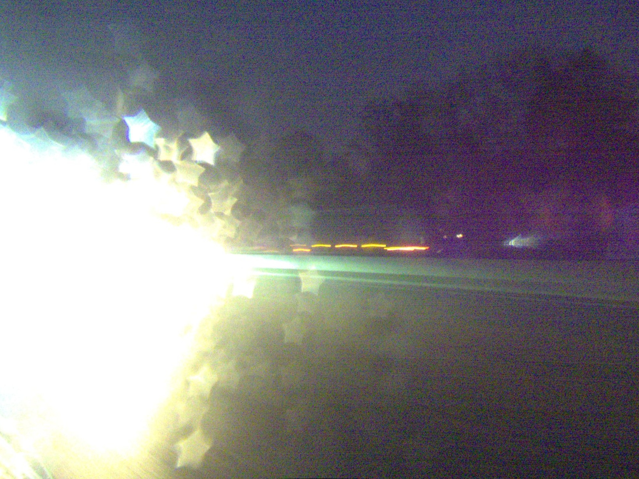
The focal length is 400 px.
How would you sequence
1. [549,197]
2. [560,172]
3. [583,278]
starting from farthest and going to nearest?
[560,172] → [549,197] → [583,278]

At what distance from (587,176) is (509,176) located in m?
8.63

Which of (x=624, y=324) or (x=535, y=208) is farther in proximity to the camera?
(x=535, y=208)

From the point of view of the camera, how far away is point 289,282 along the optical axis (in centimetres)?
1536

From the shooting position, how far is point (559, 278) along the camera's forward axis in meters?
10.5

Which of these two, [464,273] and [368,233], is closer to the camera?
[464,273]

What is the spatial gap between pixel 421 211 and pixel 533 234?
16.2 meters

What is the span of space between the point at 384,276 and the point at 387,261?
1.76 ft

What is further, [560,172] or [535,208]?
[560,172]

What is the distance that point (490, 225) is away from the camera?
132 feet

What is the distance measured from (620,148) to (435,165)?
80.9 feet

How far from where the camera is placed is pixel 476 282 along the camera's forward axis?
11.9 meters

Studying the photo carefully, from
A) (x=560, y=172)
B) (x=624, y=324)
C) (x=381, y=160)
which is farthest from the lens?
(x=381, y=160)

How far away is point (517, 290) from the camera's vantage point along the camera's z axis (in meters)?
11.1

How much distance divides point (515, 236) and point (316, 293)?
31.5m

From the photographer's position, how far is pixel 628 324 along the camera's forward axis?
6.72 m

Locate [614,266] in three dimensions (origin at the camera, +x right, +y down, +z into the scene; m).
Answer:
(7.29, 0.64, 9.75)

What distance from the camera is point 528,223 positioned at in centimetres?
3882

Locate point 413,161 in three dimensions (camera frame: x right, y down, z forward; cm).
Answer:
(1537, -1236, 6508)

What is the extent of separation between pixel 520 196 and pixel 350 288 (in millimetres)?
34085

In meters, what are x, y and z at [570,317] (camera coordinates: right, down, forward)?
(4.77, 1.44, 7.50)

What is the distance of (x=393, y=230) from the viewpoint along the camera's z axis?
28.4m

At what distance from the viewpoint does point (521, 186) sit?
42102 millimetres
